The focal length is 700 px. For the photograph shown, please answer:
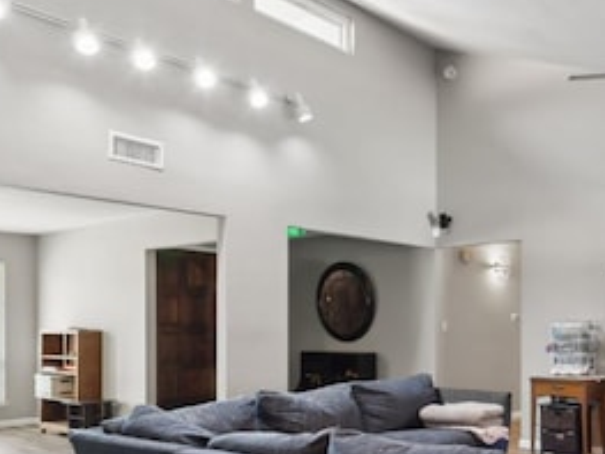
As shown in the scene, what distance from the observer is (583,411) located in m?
5.62

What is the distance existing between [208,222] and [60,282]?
3142 millimetres

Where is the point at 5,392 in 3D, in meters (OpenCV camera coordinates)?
(-3.40, 2.02, 9.09)

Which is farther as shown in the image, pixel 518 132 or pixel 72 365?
pixel 72 365

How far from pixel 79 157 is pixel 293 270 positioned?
173 inches

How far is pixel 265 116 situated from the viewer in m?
6.37

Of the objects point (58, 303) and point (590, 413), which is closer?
point (590, 413)

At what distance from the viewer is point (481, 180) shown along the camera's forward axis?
722 centimetres

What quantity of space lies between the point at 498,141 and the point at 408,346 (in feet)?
8.14

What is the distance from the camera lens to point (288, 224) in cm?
644

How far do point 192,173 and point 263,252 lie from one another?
90cm

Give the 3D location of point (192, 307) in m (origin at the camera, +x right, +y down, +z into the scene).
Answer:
(-1.14, 0.92, 8.10)

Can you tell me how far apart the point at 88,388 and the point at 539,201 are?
203 inches

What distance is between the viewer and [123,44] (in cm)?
554

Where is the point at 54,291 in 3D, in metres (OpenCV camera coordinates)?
(-2.84, 0.82, 9.14)

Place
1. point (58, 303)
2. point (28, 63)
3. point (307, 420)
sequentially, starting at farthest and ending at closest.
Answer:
1. point (58, 303)
2. point (28, 63)
3. point (307, 420)

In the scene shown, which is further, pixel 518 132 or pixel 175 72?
pixel 518 132

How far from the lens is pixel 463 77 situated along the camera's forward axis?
7.55 m

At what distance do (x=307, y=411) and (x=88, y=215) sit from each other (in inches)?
164

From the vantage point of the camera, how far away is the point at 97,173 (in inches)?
211

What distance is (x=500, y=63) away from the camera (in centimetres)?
720

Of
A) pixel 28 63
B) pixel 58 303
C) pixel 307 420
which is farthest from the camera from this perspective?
pixel 58 303

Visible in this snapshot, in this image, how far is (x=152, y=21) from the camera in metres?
5.75
